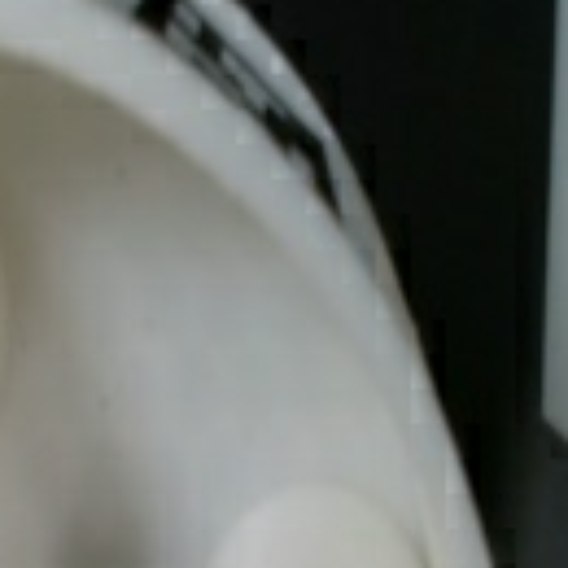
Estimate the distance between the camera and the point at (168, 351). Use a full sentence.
The point at (168, 351) sits 2.9 in from the camera.
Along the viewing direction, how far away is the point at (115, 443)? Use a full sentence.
The distance between the lens and the point at (115, 443) is 3.1 in.
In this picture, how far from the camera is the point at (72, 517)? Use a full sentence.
Looking through the camera, the point at (72, 517) is about 3.1 in away.
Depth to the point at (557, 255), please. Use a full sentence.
The point at (557, 255) is at a depth of 3.3 in.
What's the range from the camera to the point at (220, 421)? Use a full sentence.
The point at (220, 421) sits 3.0 in from the camera.
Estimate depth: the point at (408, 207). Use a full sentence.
Relative to the camera, the point at (408, 207) sits at a depth of 3.3 in.
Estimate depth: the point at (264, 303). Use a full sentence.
In camera coordinates, the point at (264, 303) has a depth of 2.8 in.
